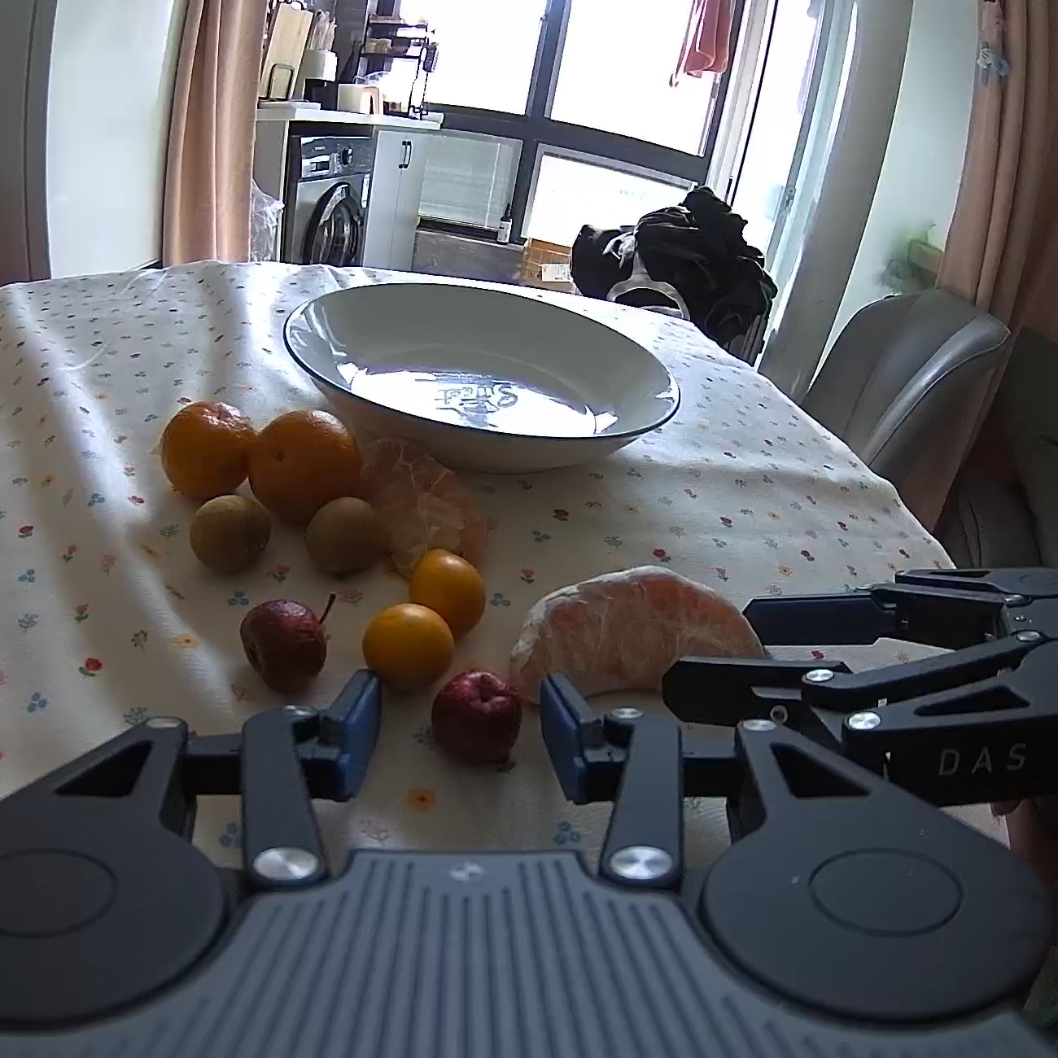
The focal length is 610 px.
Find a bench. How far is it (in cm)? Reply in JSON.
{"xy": [21, 487], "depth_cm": 21.4}
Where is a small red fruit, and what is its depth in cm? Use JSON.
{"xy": [477, 713], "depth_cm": 15.3}
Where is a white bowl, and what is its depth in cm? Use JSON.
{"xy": [634, 366], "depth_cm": 33.5}
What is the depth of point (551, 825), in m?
0.147
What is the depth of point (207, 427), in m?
0.212
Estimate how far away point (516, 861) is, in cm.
6.0
